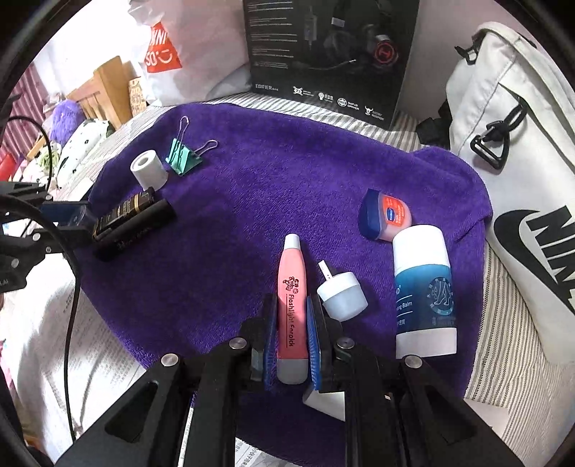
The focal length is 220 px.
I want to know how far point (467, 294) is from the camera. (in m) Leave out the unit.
0.101

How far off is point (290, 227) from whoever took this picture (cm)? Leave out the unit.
15.4

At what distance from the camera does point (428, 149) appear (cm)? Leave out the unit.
15.6

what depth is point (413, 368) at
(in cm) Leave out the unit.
6.2

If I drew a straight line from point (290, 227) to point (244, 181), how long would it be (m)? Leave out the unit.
0.060

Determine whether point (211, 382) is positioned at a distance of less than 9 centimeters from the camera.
yes

